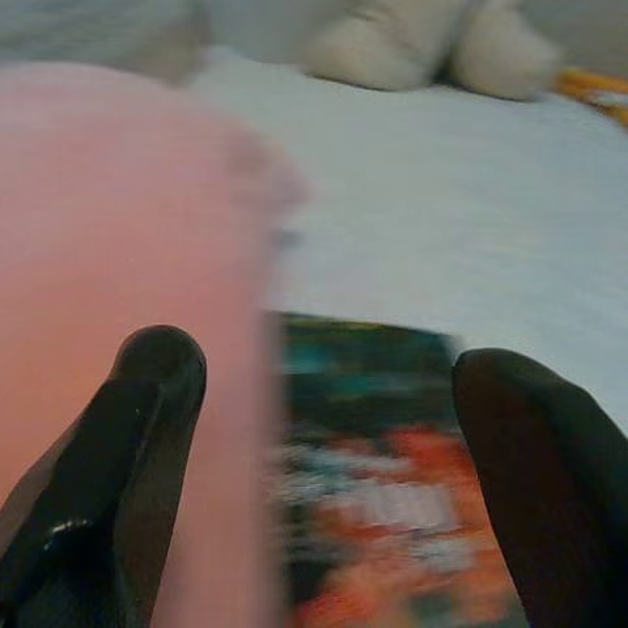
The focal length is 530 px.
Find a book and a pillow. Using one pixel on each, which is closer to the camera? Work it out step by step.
Book: at (389, 546), depth ≈ 22.2 cm
Pillow: at (391, 45), depth ≈ 93.1 cm
Comparison: 22.2 < 93.1
Closer to the camera: book
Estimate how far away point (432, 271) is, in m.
0.45
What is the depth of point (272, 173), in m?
0.30
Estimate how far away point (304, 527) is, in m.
0.22
